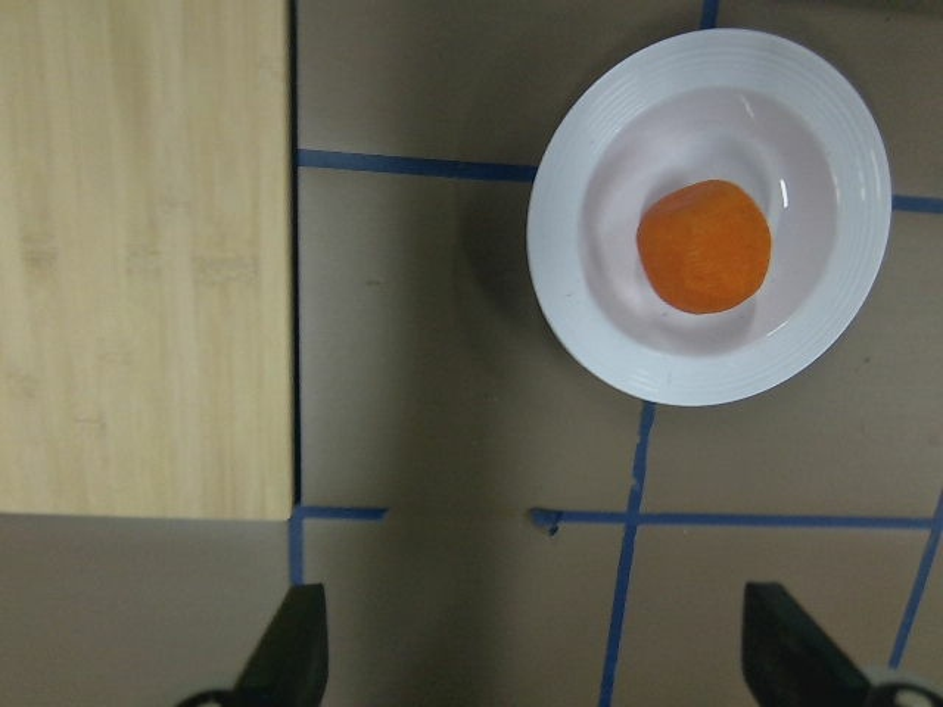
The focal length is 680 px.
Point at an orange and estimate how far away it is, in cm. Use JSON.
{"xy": [705, 242], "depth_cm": 40.6}
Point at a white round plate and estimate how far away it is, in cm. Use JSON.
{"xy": [738, 106], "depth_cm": 42.8}
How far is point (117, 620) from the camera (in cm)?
51.2
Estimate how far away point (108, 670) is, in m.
0.524
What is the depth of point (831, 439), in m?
0.513
